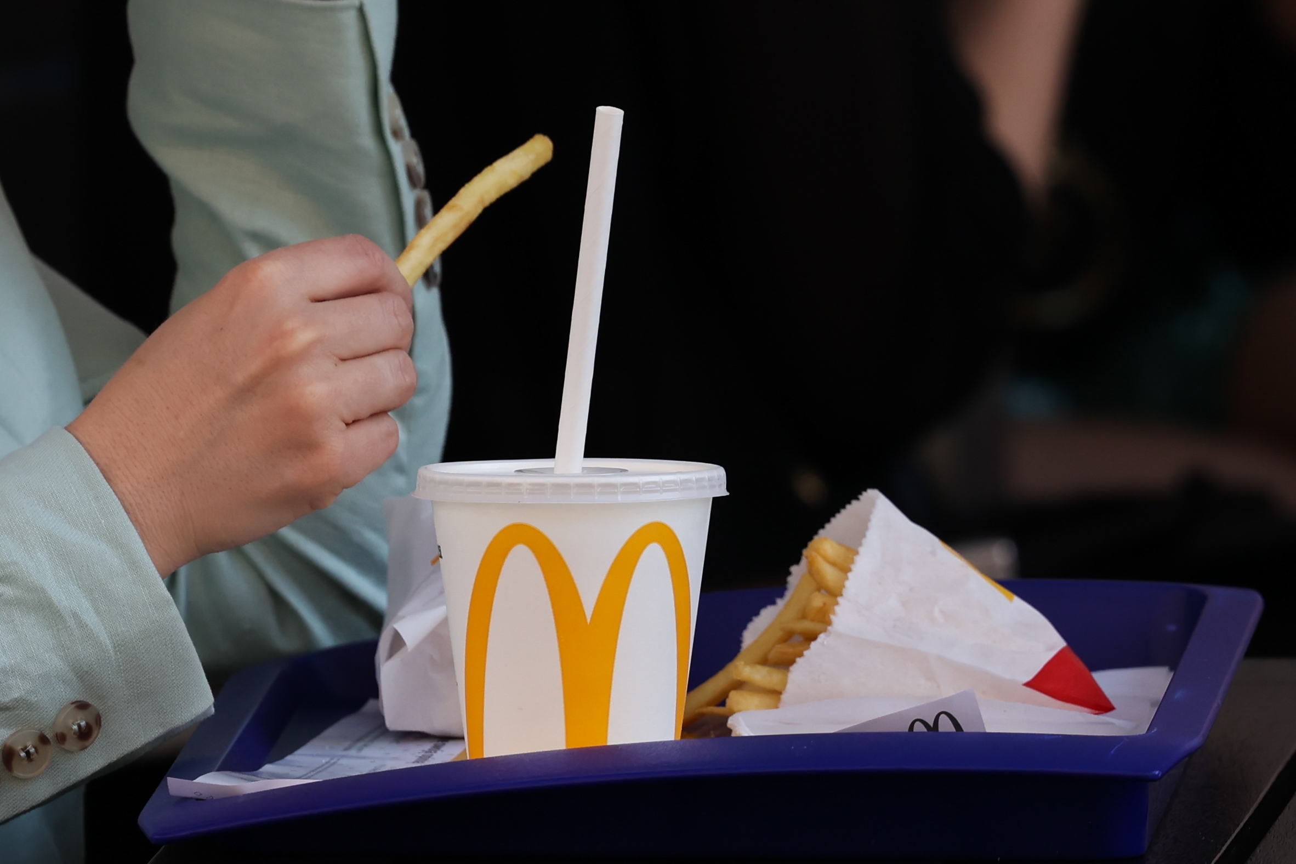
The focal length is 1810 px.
At its longest, the plastic lid at [569, 484] measures roughly 8.8 centimetres.
The white paper cup at [570, 596] measures 8.5 centimetres across.
Straight-line distance, the white straw at [587, 289] to the receipt at [329, 757]: 17.7 centimetres.
The white straw at [587, 289] measures 0.7 centimetres across.
Measured from the camera, the receipt at [329, 757] is 59.1 centimetres away.
